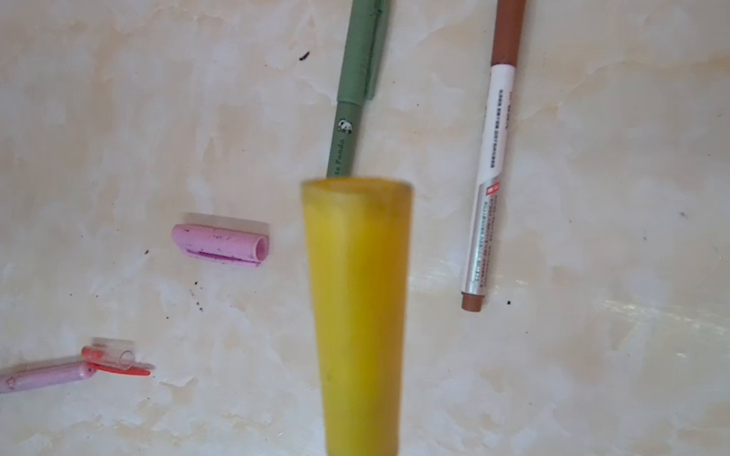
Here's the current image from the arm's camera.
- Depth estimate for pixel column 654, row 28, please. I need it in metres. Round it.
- 0.20 m
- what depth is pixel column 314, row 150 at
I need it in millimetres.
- 251 mm
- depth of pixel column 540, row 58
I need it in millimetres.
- 214 mm
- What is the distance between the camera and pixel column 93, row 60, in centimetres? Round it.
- 31 cm
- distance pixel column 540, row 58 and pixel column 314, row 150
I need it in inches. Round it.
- 4 in
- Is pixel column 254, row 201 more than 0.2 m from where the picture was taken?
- yes
